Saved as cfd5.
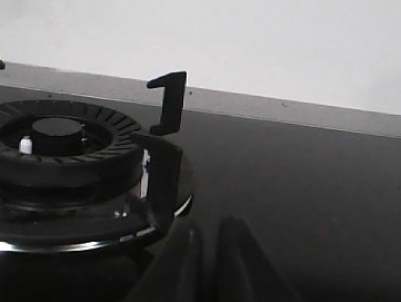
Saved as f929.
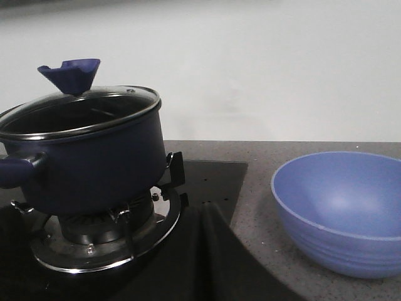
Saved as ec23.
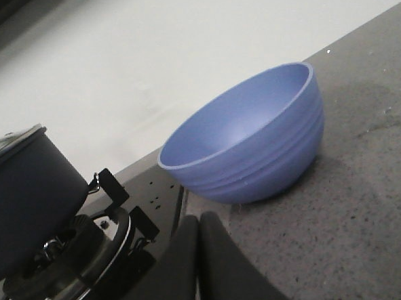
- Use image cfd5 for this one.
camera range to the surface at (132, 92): 0.55 metres
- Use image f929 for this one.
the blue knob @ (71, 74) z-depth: 0.31 metres
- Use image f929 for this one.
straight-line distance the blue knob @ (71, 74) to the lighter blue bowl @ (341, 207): 0.32 metres
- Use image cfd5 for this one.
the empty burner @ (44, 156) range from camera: 0.30 metres
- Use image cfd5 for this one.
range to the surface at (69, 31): 0.58 metres
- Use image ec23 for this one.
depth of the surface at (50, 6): 0.53 metres
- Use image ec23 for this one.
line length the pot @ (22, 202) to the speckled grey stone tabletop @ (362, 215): 0.27 metres
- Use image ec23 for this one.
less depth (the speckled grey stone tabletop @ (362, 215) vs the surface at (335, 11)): The speckled grey stone tabletop @ (362, 215)
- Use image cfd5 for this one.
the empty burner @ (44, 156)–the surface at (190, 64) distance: 0.31 metres
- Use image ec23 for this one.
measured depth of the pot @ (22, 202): 0.29 metres
